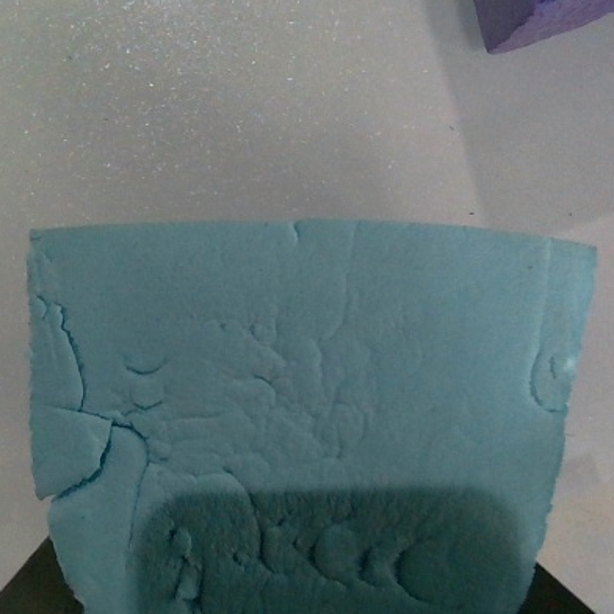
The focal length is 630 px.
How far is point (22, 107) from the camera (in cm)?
12.6
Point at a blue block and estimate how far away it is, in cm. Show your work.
Pixel: (298, 437)
Opposite edges: (33, 469), (559, 469)
Size in pixels = 559 - 33 = 526 px
Real size ≈ 5.7 cm
Depth = focal length · real size / size in pixels = 630 · 5.7 / 526 = 6.8 cm
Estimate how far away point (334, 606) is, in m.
0.067
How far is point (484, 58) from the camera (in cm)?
12.7
